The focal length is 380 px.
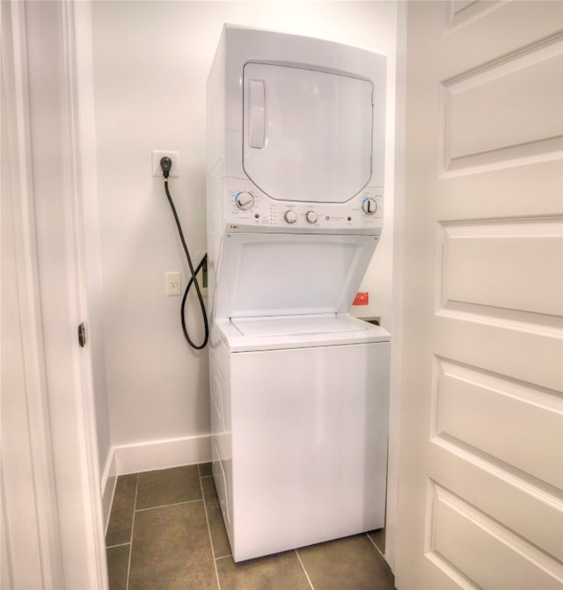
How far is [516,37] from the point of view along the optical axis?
2.76 ft

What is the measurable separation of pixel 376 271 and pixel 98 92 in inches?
65.0

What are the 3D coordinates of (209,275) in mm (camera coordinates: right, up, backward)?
(-332, 90, -1771)

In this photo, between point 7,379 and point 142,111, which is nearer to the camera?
point 7,379

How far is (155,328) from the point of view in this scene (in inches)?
75.7

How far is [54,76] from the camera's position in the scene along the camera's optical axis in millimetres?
820

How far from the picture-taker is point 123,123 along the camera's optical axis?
70.3 inches

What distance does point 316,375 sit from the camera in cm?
137

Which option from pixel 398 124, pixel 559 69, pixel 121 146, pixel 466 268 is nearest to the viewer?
pixel 559 69

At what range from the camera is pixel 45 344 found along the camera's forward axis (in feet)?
2.84

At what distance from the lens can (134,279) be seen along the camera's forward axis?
1.87 m

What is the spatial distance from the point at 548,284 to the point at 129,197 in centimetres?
170

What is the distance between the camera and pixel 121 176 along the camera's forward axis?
1.81 meters

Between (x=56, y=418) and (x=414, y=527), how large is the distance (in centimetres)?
109

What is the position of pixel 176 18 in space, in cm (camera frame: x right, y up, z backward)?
(-49, 130, -180)

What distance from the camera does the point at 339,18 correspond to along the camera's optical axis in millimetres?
2029

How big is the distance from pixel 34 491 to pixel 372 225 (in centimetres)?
131

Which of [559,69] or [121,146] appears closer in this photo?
[559,69]

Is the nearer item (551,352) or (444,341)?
(551,352)

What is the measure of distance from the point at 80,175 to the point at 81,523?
2.78 ft

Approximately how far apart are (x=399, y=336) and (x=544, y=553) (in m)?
0.62

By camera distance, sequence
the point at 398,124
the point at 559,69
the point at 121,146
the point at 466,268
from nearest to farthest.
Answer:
the point at 559,69 < the point at 466,268 < the point at 398,124 < the point at 121,146

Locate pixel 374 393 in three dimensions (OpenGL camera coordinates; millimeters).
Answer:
(352, -373, -1451)
